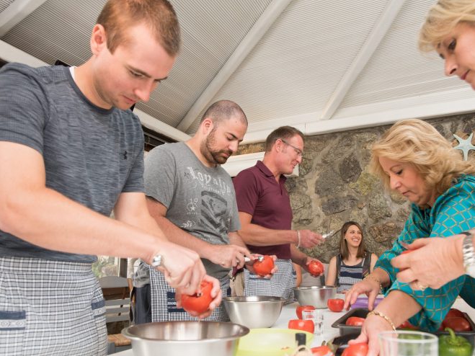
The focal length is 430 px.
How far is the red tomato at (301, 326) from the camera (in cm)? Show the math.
Edge pixels: (288, 322), (314, 327)
True size ≈ 8.9 cm
Apparent size = √((314 − 288)² + (327 − 322)²) = 26 px
Distance = focal length × true size / apparent size = 430 × 8.9 / 26 = 147.2 cm
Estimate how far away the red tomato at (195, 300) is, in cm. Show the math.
Edge pixels: (203, 280), (203, 313)
True size ≈ 9.2 cm
Apparent size = 313 − 280 = 33 px
Distance = focal length × true size / apparent size = 430 × 9.2 / 33 = 119.9 cm
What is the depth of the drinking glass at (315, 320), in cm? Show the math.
Edge pixels: (317, 309), (317, 334)
True size ≈ 9.3 cm
Apparent size = 334 − 309 = 25 px
Distance = focal length × true size / apparent size = 430 × 9.3 / 25 = 160.0 cm
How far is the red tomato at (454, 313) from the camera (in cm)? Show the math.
Edge pixels: (446, 316), (464, 316)
True size ≈ 5.8 cm
Apparent size = 464 − 446 = 18 px
Distance = focal length × true size / apparent size = 430 × 5.8 / 18 = 138.6 cm
